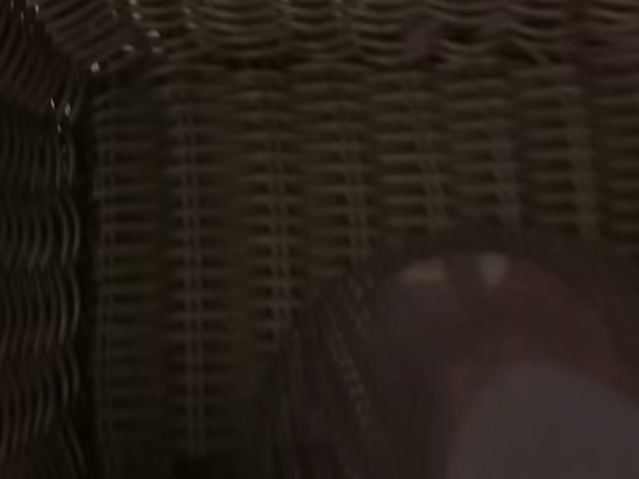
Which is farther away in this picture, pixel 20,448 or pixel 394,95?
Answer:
Pixel 394,95
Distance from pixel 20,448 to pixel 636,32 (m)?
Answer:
About 0.193 m
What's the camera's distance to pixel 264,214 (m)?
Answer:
About 0.298 m
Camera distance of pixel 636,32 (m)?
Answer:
About 0.293 m
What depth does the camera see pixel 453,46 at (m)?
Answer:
About 0.295 m
